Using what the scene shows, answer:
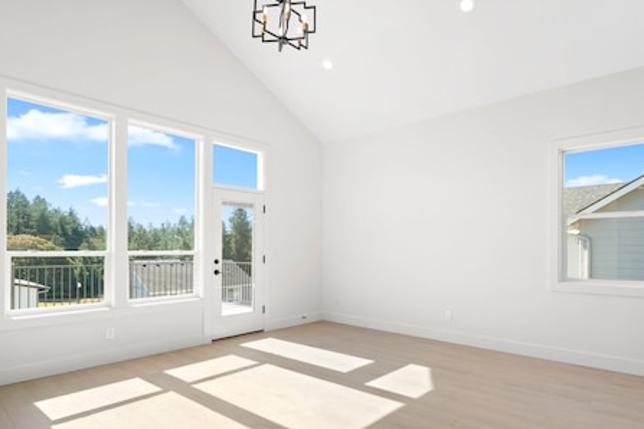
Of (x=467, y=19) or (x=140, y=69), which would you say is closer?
(x=467, y=19)

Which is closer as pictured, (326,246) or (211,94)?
(211,94)

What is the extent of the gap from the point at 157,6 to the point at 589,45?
4738mm

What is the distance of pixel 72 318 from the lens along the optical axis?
425cm

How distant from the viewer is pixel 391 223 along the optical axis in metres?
5.88

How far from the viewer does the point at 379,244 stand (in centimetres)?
600

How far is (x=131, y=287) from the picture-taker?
481 cm

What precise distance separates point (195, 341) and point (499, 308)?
12.3ft

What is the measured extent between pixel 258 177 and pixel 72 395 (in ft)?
11.6

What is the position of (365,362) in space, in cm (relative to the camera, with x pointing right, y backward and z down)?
(48, -427, 161)

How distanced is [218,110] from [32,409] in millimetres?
3808

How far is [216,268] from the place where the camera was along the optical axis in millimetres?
5422

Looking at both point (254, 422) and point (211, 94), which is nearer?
point (254, 422)

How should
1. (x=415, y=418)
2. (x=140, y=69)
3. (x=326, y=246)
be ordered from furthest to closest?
1. (x=326, y=246)
2. (x=140, y=69)
3. (x=415, y=418)

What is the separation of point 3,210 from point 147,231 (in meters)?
1.34

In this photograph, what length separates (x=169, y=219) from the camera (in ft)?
17.1

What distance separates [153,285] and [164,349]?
758mm

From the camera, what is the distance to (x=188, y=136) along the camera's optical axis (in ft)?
17.6

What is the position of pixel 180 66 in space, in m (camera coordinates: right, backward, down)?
(-1.68, -5.28, -1.77)

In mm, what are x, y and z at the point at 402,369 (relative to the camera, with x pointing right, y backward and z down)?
(834, -3993, 1591)

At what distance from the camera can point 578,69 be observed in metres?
4.09

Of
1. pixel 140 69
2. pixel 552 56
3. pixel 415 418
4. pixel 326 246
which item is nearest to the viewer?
pixel 415 418

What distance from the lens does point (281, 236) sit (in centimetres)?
625
